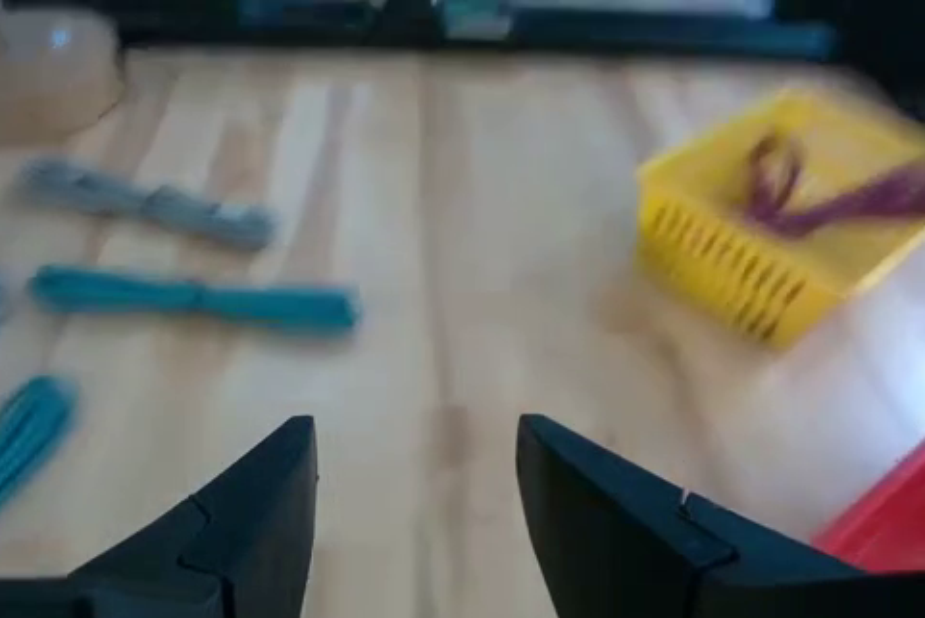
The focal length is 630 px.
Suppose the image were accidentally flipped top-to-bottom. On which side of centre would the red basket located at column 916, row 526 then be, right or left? right
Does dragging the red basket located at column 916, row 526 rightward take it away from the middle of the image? yes
